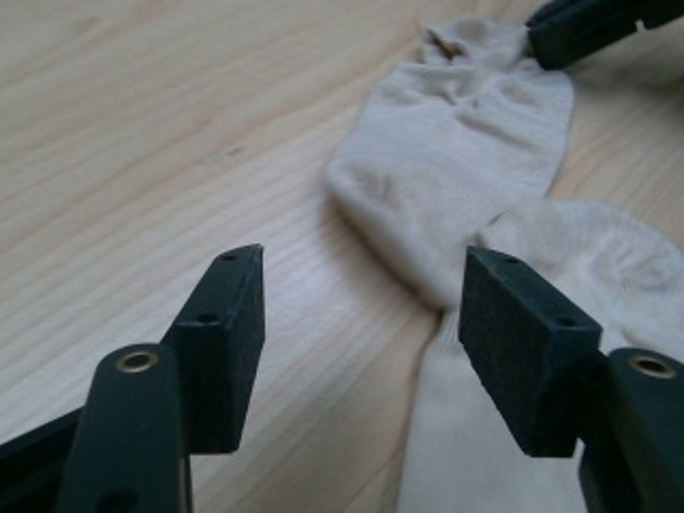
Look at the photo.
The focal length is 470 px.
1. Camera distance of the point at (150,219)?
15.8 centimetres
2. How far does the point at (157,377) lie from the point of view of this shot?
6.2 centimetres
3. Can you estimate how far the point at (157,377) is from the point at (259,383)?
7.2 centimetres
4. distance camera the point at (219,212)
16.4 centimetres
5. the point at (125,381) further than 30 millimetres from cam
Yes
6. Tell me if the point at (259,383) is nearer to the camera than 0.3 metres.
Yes
